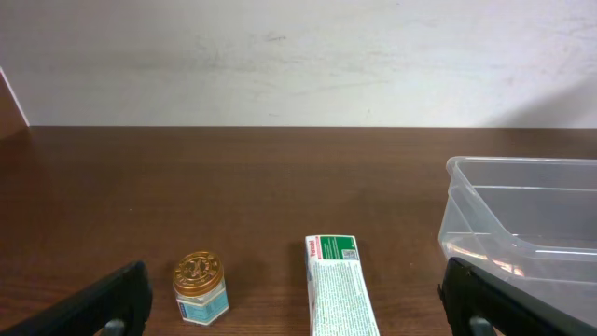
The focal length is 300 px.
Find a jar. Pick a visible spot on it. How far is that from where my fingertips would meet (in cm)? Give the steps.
Where the fingertips would meet: at (296, 276), depth ≈ 9.5 cm
Jar: at (200, 286), depth ≈ 23.7 cm
Forward = object depth - fingertip depth = 23.7 - 9.5 = 14.2 cm
Right of the fingertips ≈ -7.7 cm
Down from the fingertips ≈ 5.8 cm
Distance = √(forward² + right² + down²) = √(14.2² + (-7.7)² + 5.8²) = 17.2 cm
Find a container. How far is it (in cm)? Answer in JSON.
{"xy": [519, 225], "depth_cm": 34.5}
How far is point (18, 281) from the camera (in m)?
0.297
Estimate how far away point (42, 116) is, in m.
0.628
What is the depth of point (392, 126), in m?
0.634
